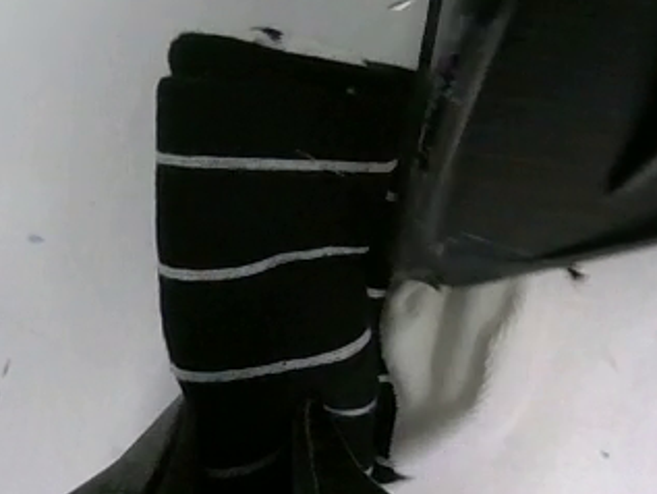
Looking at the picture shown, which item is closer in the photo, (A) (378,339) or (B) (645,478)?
(A) (378,339)

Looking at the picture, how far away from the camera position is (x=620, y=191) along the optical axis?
100mm

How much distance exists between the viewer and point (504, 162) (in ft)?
0.317

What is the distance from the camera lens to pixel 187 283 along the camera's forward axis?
118 millimetres

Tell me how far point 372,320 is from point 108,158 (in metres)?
0.057

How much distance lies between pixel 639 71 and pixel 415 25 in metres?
0.071

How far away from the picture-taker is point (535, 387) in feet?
0.546

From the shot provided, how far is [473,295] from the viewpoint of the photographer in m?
0.161

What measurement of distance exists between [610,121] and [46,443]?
13.1 centimetres

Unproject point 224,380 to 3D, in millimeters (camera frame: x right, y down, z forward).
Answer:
(-16, 20, 122)

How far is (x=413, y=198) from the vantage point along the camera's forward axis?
115mm

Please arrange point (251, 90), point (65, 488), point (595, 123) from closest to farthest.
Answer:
point (595, 123), point (251, 90), point (65, 488)

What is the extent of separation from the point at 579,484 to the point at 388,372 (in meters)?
0.049

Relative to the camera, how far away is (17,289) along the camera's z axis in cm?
15.8

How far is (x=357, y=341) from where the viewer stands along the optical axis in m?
0.134

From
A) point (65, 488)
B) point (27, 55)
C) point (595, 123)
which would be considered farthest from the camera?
point (65, 488)

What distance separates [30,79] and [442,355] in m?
0.094

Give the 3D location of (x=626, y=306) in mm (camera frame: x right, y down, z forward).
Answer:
(58, 12, 162)

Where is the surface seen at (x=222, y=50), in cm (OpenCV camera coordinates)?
(-1.5, -2.8, 11.7)

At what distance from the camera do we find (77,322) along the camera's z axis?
0.524ft

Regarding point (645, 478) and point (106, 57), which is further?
point (645, 478)

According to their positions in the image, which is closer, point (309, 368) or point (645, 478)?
point (309, 368)

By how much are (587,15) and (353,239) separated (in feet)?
0.206
